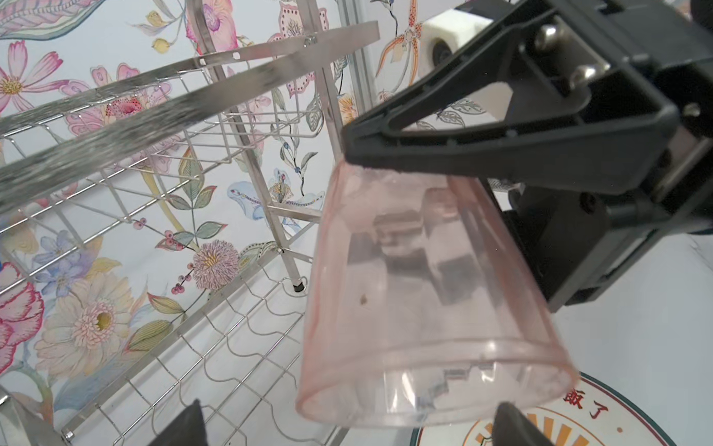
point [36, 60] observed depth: 40.4 centimetres.
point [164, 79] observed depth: 36.4 centimetres.
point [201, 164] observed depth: 58.3 centimetres.
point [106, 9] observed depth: 44.7 centimetres.
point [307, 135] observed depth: 75.5 centimetres.
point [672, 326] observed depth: 37.7 centimetres.
